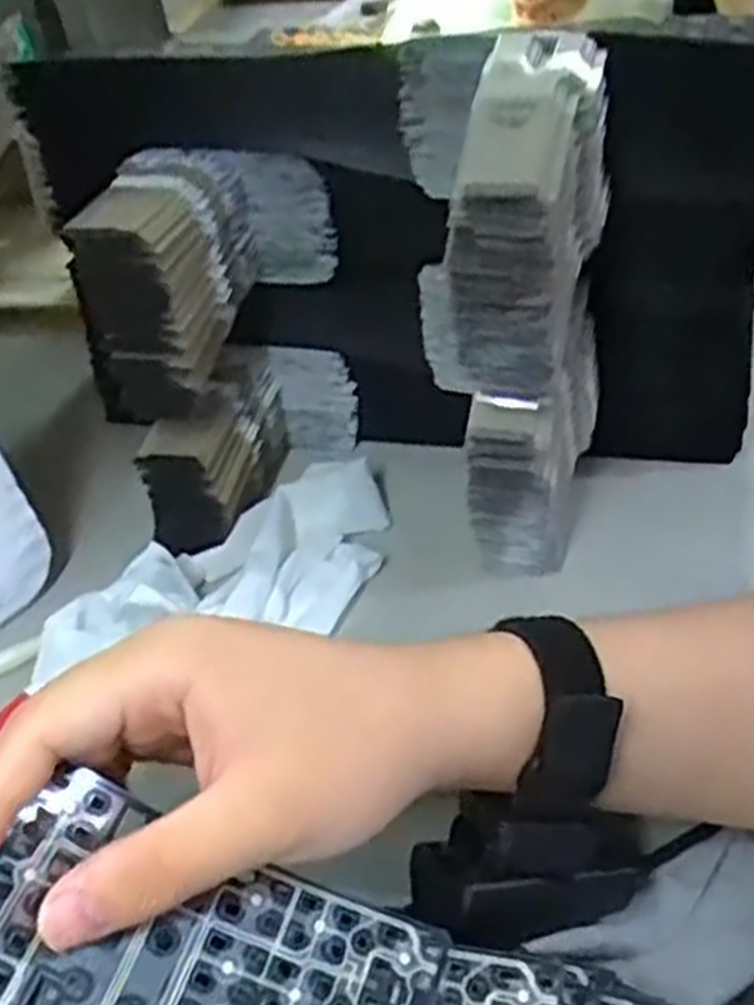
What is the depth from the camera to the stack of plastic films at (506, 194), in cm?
40.8
